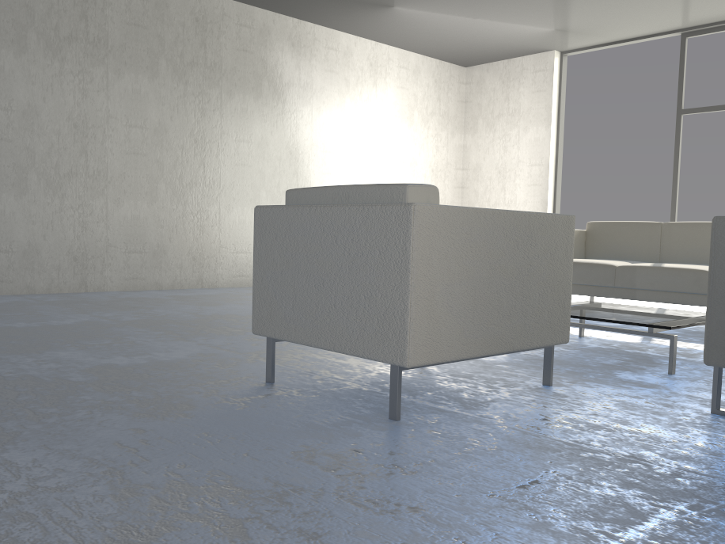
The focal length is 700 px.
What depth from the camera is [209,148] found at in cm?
607

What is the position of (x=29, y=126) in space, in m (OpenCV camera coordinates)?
(-2.39, -1.05, 5.08)

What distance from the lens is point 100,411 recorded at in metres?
1.93

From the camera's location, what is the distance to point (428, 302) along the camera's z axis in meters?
1.89

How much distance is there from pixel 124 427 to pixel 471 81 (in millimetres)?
7201

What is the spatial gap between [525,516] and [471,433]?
538mm

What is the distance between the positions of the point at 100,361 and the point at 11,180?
2976 mm

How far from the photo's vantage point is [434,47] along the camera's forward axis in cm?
743

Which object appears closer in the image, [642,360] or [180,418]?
[180,418]

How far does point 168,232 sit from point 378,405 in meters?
4.17

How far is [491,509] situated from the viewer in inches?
51.4

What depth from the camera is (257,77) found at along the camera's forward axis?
6350 millimetres

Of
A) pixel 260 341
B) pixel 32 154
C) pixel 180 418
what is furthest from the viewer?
pixel 32 154

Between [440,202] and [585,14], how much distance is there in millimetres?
2631

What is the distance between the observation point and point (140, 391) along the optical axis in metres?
2.18

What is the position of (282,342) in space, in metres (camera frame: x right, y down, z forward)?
(-0.37, 0.32, 3.23)

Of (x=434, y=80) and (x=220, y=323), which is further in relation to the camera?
(x=434, y=80)

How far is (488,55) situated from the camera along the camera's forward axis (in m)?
7.68

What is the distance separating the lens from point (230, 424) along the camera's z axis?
1834 millimetres

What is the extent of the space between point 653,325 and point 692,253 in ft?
7.22

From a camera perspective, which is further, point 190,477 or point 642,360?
point 642,360

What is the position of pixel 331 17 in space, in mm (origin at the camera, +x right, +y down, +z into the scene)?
(-289, -2353, 6541)

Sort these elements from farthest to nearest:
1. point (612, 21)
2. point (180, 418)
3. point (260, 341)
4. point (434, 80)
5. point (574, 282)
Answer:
point (434, 80)
point (612, 21)
point (574, 282)
point (260, 341)
point (180, 418)
